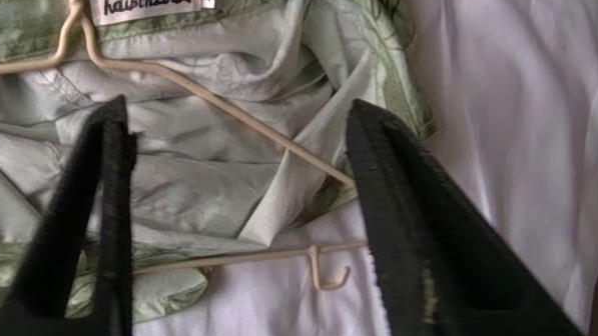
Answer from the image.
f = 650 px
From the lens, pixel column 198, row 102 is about 294mm away.
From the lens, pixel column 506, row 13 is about 416mm away.
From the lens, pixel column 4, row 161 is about 250mm away.
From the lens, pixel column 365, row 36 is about 337mm away.
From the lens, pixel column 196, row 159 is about 299mm away.
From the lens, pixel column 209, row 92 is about 295mm away.
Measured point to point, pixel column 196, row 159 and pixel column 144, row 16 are 70mm apart.
